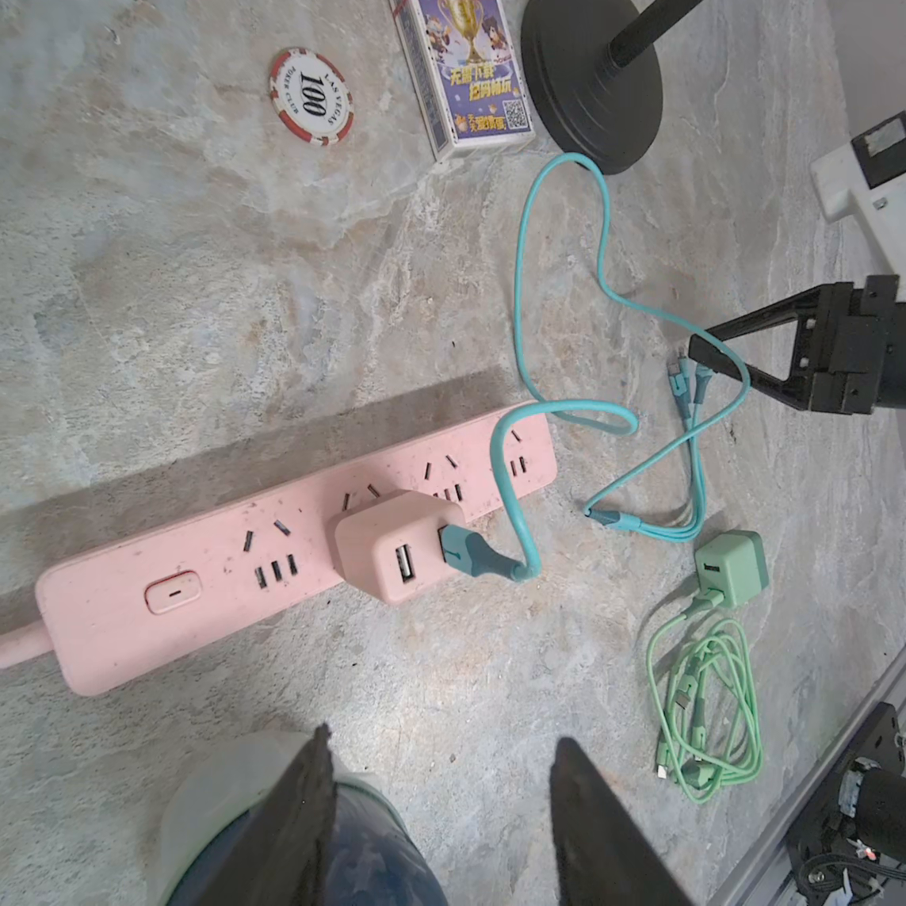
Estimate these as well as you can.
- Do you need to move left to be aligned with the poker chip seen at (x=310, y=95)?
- yes
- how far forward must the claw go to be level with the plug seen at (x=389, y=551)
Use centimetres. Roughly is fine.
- Approx. 8 cm.
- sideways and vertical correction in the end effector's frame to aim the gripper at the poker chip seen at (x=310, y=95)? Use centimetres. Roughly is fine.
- Move the gripper 6 cm left and 12 cm up.
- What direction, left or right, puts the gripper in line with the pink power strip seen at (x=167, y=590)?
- Should be left.
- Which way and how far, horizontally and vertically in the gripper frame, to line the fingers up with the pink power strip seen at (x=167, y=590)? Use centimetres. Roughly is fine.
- Move 10 cm left and 3 cm down.
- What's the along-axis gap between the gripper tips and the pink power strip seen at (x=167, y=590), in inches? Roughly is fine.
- 3 in along the approach axis.
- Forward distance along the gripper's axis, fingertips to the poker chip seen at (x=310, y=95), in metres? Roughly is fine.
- Something like 0.22 m.
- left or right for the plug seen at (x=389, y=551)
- left
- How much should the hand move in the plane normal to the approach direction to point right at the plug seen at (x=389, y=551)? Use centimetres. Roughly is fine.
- To center the plug seen at (x=389, y=551) on the tool axis, the gripper moves 2 cm left and 2 cm down.
